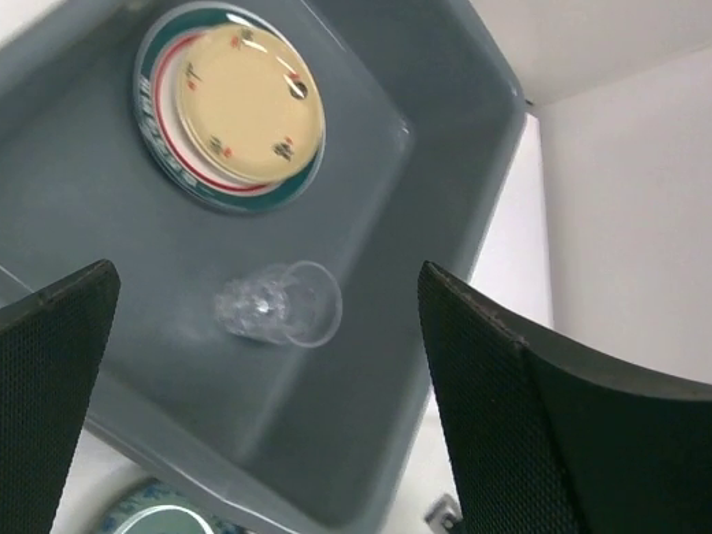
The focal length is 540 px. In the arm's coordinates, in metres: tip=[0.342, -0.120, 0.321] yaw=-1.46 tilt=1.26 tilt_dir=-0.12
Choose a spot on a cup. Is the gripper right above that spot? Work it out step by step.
Cup: pixel (277, 303)
Spot straight below the gripper: (23, 332)
Offset right in the image ≈ 0.168 m
Offset up in the image ≈ 0.030 m
Image right, in the arm's axes = (cos(yaw), sin(yaw)) = (cos(-1.46), sin(-1.46)) = (0.111, -0.994)
Image up, in the arm's axes = (-sin(yaw), cos(yaw)) = (0.994, 0.111)
Move = offset right × image right + offset up × image up = 0.168 × (0.111, -0.994) + 0.030 × (0.994, 0.111) = (0.048, -0.164) m
Target = tip + move = (0.342, -0.120) + (0.048, -0.164) = (0.390, -0.284) m
Distance to move = √(0.048² + (-0.164)²) = 0.171 m
Lined up (within 0.02 m)? 0.171 ≥ 0.02, so no
